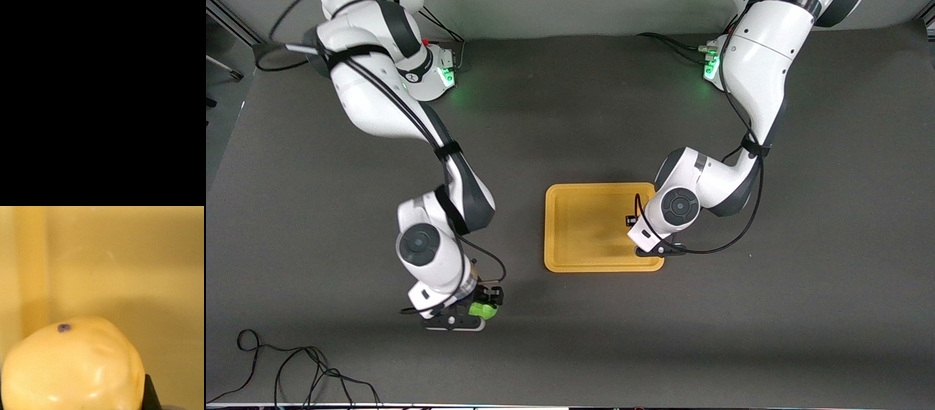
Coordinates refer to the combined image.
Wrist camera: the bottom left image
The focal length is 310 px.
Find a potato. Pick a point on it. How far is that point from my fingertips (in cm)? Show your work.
Where the fingertips would meet: pixel (80, 403), depth ≈ 16.4 cm
Potato: pixel (72, 399), depth ≈ 11.2 cm
Forward = object depth - fingertip depth = 11.2 - 16.4 = -5.2 cm
Right of the fingertips ≈ 0.0 cm
Down from the fingertips ≈ -2.1 cm
Total distance = √(forward² + right² + down²) = √((-5.2)² + 0.0² + (-2.1)²) = 5.6 cm
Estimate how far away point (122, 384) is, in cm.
12.0
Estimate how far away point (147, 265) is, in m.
0.18
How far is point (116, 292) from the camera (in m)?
0.18
